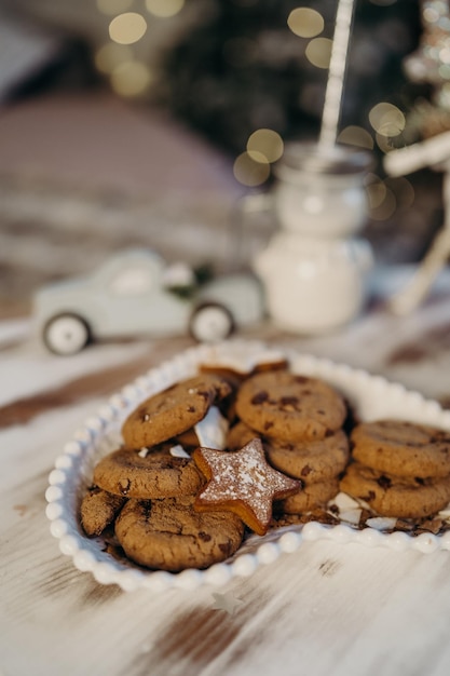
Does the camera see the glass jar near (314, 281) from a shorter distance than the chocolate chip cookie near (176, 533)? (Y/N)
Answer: N
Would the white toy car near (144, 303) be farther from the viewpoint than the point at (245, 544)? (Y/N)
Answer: Y
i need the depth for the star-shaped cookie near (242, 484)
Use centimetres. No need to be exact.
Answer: ~47 cm
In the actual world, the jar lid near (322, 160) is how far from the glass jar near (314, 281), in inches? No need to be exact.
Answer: ~3 in
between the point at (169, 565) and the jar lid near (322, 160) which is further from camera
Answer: the jar lid near (322, 160)
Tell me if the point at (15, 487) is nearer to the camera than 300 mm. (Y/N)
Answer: N
